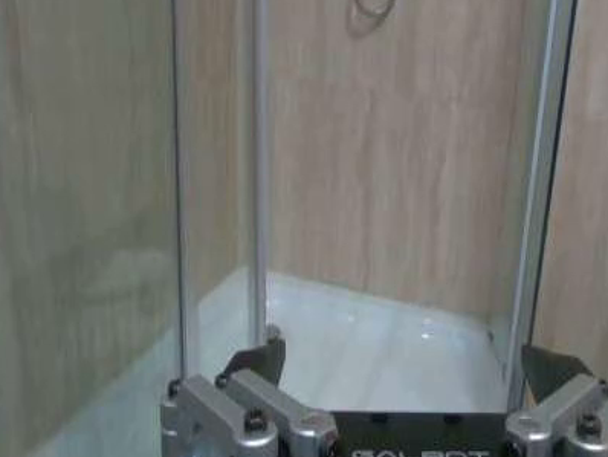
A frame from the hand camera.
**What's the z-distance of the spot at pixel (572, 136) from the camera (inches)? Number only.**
47.3

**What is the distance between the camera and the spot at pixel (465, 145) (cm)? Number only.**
130.8

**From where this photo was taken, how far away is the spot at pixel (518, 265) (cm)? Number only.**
91.3

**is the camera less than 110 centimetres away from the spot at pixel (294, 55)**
No

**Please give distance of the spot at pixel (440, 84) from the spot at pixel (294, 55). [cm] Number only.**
42.5

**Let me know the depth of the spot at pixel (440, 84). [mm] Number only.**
1301

